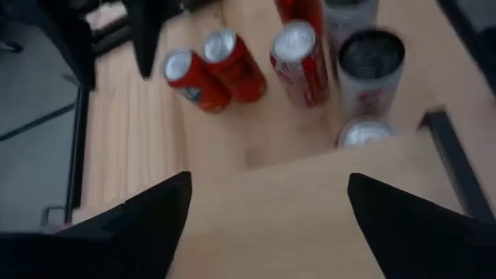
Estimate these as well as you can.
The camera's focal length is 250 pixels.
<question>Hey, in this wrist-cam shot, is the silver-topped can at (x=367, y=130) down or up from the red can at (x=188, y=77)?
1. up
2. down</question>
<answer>2. down</answer>
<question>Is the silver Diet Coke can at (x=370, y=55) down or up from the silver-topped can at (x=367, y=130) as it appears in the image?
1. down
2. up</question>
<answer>2. up</answer>
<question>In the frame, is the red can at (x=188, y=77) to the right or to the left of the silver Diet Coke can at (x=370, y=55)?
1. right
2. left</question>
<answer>2. left</answer>
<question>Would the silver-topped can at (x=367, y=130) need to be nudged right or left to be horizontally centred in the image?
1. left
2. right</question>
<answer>1. left</answer>
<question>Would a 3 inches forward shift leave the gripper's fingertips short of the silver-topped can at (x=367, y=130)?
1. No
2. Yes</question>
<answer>2. Yes</answer>
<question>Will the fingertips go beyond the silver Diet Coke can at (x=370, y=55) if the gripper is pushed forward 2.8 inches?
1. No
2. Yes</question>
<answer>1. No</answer>
